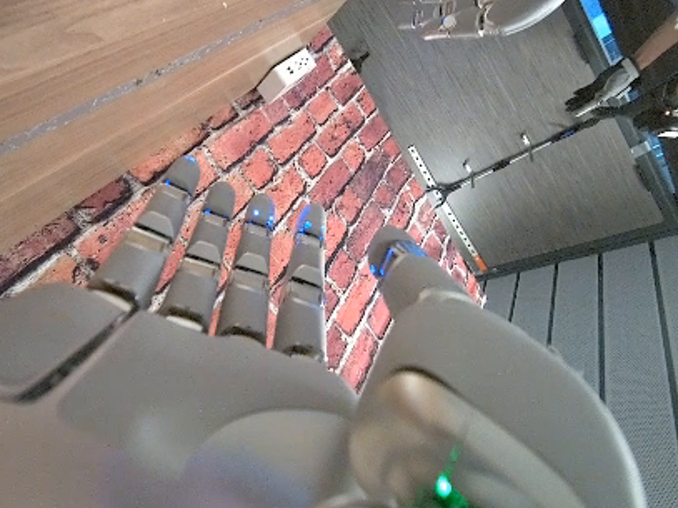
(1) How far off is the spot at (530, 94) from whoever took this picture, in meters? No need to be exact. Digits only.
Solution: 1.84
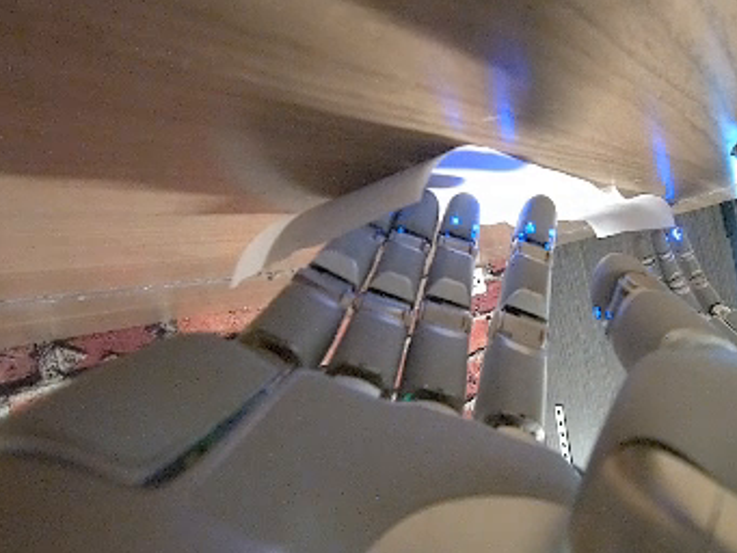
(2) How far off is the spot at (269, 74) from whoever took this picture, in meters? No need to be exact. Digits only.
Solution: 0.09
